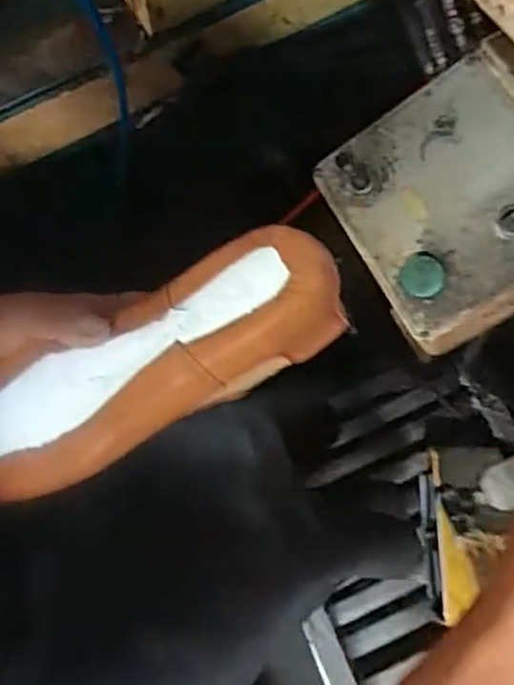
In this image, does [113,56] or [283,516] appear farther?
[113,56]

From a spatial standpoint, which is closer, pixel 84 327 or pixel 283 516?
pixel 84 327

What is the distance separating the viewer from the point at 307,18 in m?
0.998

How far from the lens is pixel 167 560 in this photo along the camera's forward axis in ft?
1.999

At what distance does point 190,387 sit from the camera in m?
0.438

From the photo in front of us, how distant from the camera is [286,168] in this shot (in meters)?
1.158

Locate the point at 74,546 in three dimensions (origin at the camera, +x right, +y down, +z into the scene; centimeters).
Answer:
(-15.0, 16.4, 60.7)

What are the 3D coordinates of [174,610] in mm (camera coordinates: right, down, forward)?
(-66, 207, 594)

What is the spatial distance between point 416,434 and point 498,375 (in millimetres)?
167

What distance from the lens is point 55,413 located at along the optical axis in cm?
44.3

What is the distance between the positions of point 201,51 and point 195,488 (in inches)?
23.81

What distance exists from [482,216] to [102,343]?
0.416 meters

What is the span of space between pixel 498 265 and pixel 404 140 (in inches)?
6.47

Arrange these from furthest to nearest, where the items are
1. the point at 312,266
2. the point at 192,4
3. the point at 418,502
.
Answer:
1. the point at 418,502
2. the point at 192,4
3. the point at 312,266

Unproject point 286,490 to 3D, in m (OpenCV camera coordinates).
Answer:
(0.025, 0.125, 0.634)

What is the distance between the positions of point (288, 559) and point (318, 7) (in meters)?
0.774

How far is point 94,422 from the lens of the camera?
1.425 ft

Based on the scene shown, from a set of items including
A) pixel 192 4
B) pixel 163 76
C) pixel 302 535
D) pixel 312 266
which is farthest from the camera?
pixel 163 76

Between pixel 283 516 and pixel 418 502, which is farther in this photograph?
pixel 418 502

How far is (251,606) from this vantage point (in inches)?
23.53

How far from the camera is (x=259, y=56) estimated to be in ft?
3.293

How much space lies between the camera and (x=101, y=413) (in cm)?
43.4

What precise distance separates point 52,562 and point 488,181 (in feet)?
1.745
